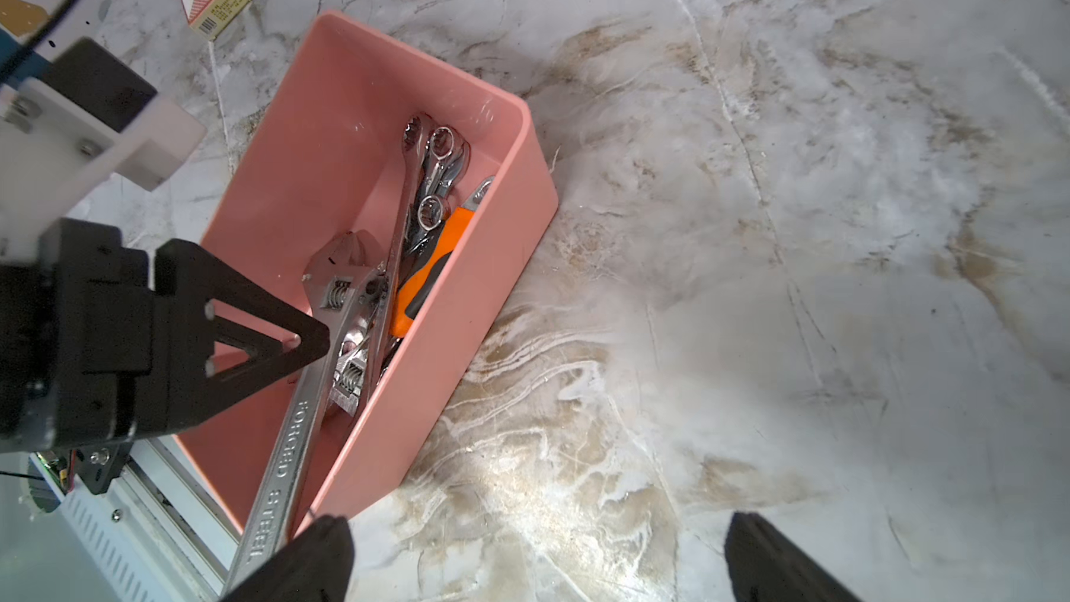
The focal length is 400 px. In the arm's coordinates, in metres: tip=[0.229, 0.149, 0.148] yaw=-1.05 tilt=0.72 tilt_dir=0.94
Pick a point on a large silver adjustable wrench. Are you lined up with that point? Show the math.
Large silver adjustable wrench: pixel (302, 421)
Going straight down, the gripper lands at: (626, 452)
Offset right in the picture ≈ -0.159 m
Offset up in the picture ≈ 0.015 m
Picture right, in the arm's axes = (cos(yaw), sin(yaw)) = (cos(-1.05), sin(-1.05)) = (0.498, -0.867)
Picture up, in the arm's axes = (-sin(yaw), cos(yaw)) = (0.867, 0.498)
Move = offset right × picture right + offset up × picture up = -0.159 × (0.498, -0.867) + 0.015 × (0.867, 0.498) = (-0.066, 0.145) m
Target = tip + move = (0.229, 0.149) + (-0.066, 0.145) = (0.163, 0.294) m
Length of the move = √((-0.066)² + 0.145²) = 0.159 m
Lined up (within 0.02 m)? 0.159 ≥ 0.02, so no
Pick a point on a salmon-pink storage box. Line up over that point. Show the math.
Salmon-pink storage box: pixel (325, 138)
Going straight down, the gripper lands at: (626, 452)
Offset right in the picture ≈ -0.176 m
Offset up in the picture ≈ 0.178 m
Picture right, in the arm's axes = (cos(yaw), sin(yaw)) = (cos(-1.05), sin(-1.05)) = (0.498, -0.867)
Picture up, in the arm's axes = (-sin(yaw), cos(yaw)) = (0.867, 0.498)
Move = offset right × picture right + offset up × picture up = -0.176 × (0.498, -0.867) + 0.178 × (0.867, 0.498) = (0.067, 0.241) m
Target = tip + move = (0.229, 0.149) + (0.067, 0.241) = (0.296, 0.390) m
Length of the move = √(0.067² + 0.241²) = 0.250 m
Lined up before moving (within 0.02 m)? 0.250 ≥ 0.02, so no
